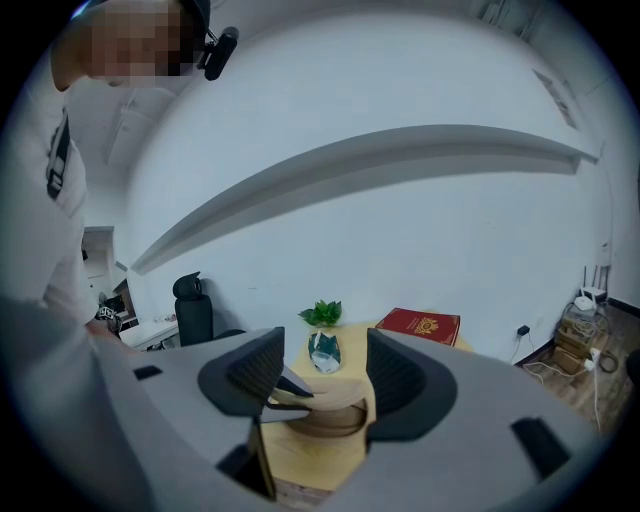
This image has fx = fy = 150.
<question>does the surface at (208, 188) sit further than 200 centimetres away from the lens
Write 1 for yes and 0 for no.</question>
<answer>0</answer>
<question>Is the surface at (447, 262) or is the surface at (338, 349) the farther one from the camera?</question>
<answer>surface at (447, 262)</answer>
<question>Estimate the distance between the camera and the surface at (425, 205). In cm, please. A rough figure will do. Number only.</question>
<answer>56</answer>
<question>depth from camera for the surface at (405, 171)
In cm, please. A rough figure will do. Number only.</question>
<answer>56</answer>
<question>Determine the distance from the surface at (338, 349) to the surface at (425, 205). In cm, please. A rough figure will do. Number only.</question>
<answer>68</answer>
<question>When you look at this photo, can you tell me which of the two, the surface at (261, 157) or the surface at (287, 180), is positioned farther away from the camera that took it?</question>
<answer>surface at (287, 180)</answer>
